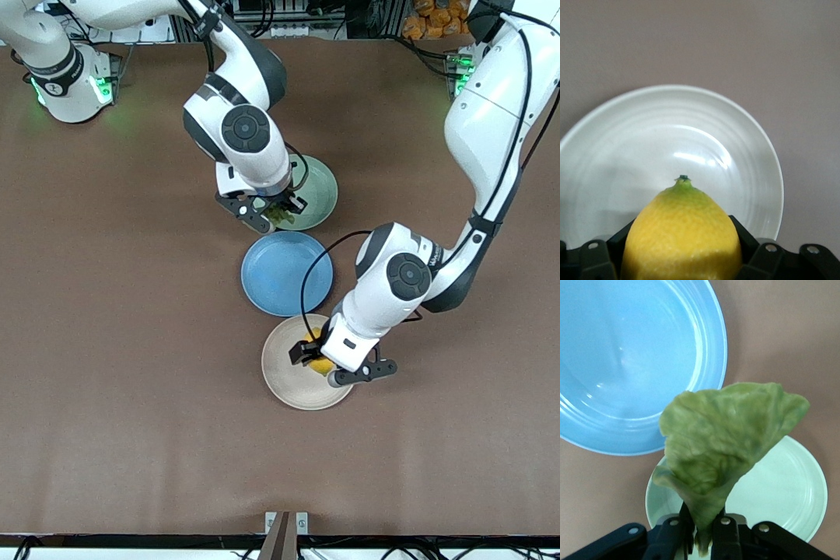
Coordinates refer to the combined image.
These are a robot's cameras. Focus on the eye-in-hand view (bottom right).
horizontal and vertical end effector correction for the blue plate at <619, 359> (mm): 85 left, then 110 up
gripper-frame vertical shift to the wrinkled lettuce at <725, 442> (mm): 52 up
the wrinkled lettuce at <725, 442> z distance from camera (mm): 121
